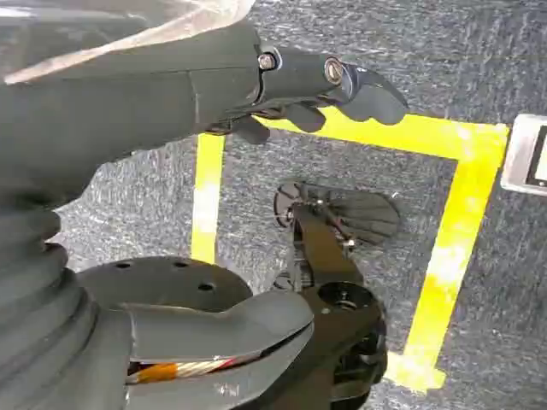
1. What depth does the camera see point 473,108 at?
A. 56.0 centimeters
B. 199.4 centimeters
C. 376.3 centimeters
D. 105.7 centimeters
A
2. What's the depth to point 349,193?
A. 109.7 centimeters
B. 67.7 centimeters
B
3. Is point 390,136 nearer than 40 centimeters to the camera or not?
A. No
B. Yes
A
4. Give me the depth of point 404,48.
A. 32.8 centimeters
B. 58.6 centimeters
B
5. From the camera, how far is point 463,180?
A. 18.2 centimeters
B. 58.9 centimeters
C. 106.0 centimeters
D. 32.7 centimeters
B
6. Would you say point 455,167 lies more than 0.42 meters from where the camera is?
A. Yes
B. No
A
